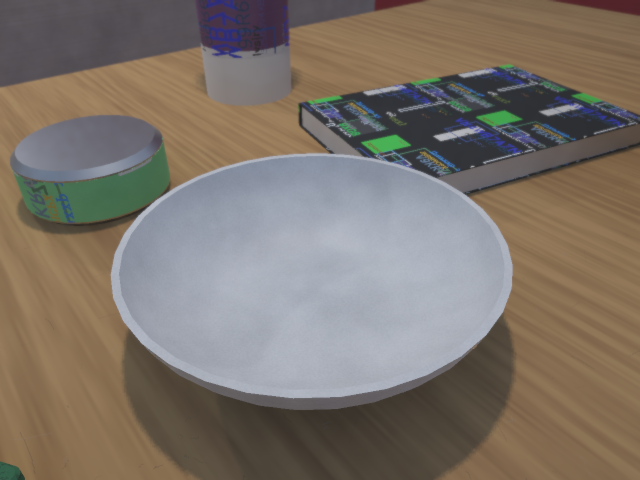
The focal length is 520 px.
Q: How far away from the viewer does the bowl @ (311, 279) sit? [millimeters]
A: 249 millimetres
Q: Is the gap between the camera and pixel (182, 225) smaller than 510 millimetres?
A: yes
Q: Compared with the can @ (91, 169), is the book @ (472, 126) closer to the camera?
A: no
Q: I need to know: is pixel (114, 183) over 100 millimetres from the camera?
A: yes
Q: Order pixel (230, 395) and pixel (27, 96) by distance to the camera: which is closest?
A: pixel (230, 395)
Q: How far from the camera would you say pixel (549, 315) is? [millimeters]
A: 234 millimetres
Q: what is distance of pixel (502, 77) to the camera
[millimeters]
A: 441 millimetres
Q: Does pixel (344, 261) lie beyond 500 millimetres of the camera?
A: no
